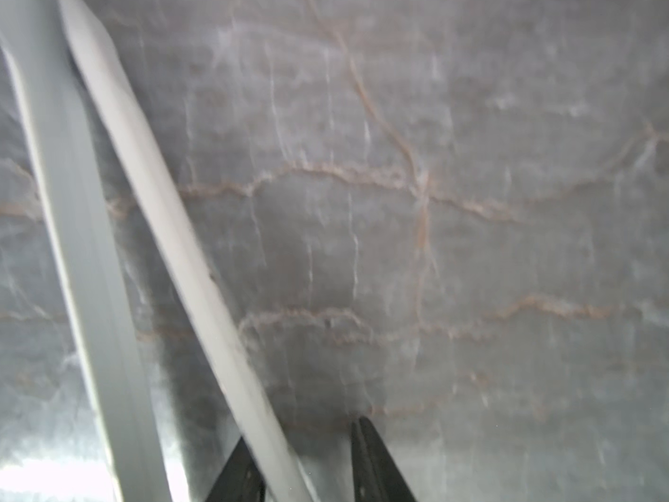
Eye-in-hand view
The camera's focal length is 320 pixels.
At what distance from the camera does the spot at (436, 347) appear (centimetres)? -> Roughly 10.0 cm.
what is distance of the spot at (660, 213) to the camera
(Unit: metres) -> Roughly 0.104 m.
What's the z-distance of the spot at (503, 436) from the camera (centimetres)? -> Roughly 10.5 cm.
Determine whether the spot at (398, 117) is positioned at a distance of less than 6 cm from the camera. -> No.
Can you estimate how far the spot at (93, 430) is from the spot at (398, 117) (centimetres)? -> Roughly 12.5 cm.
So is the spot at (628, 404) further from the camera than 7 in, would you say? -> No.
